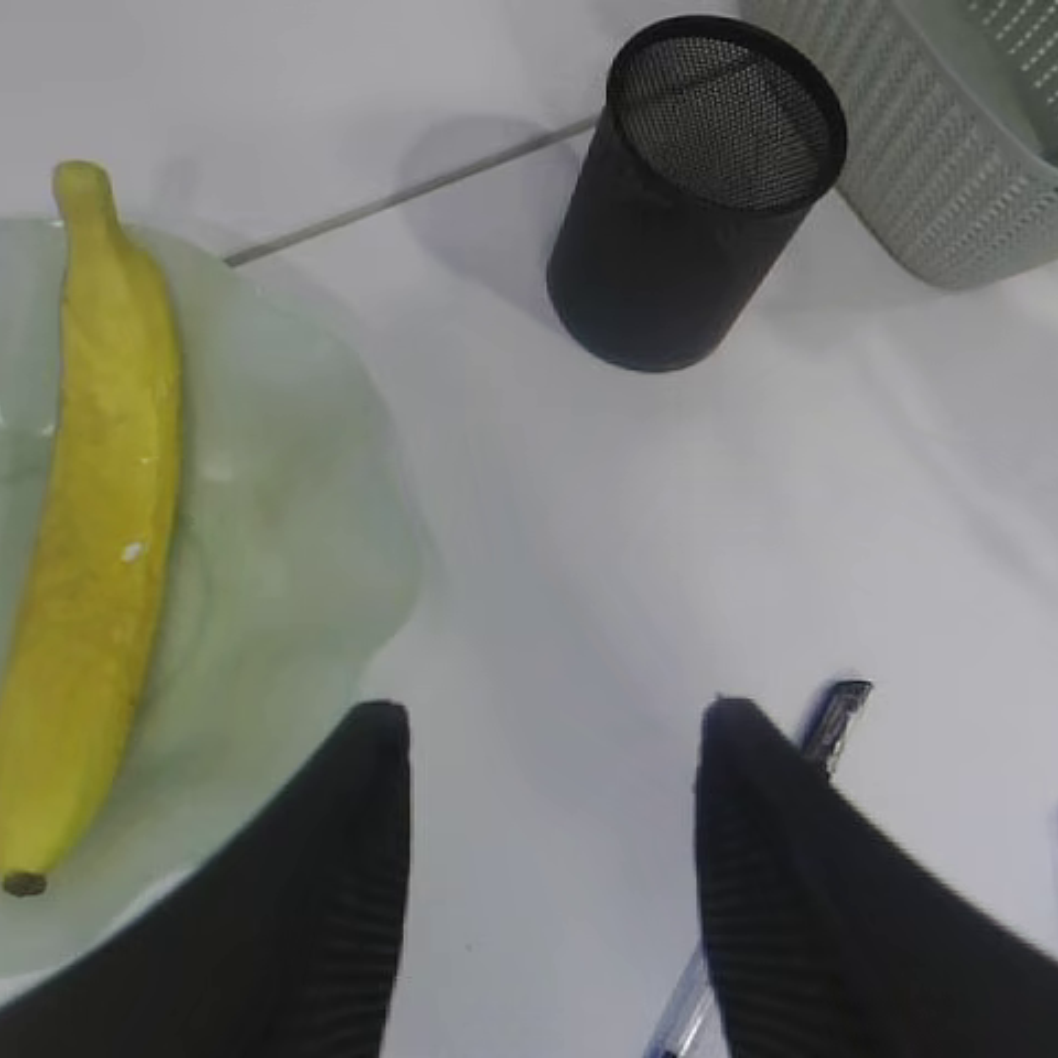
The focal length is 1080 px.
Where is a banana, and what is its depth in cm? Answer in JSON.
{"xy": [84, 530], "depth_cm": 31.7}
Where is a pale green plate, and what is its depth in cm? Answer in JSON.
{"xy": [316, 463], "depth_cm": 35.7}
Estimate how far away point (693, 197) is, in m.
0.34
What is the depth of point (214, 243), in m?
0.41
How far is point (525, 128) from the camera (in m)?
0.47
